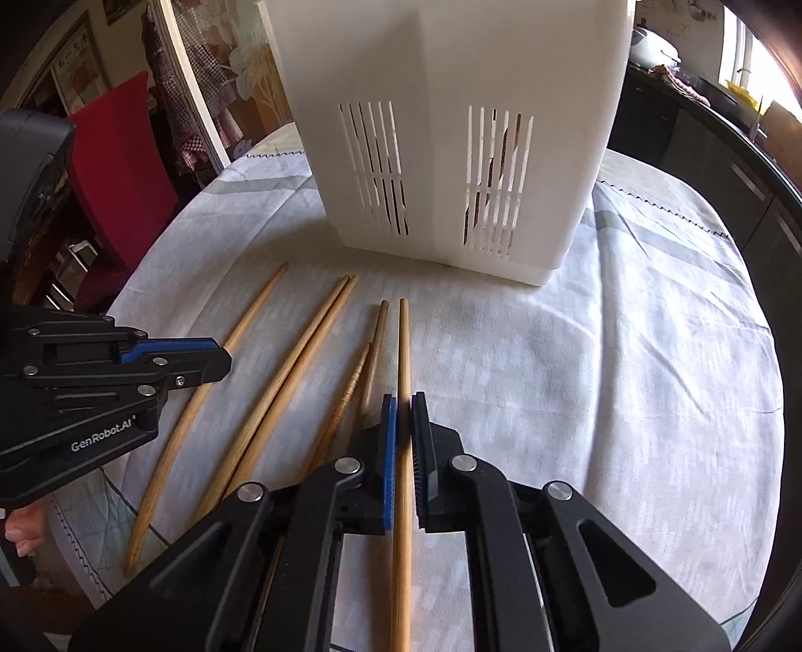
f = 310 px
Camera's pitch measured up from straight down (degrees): 32
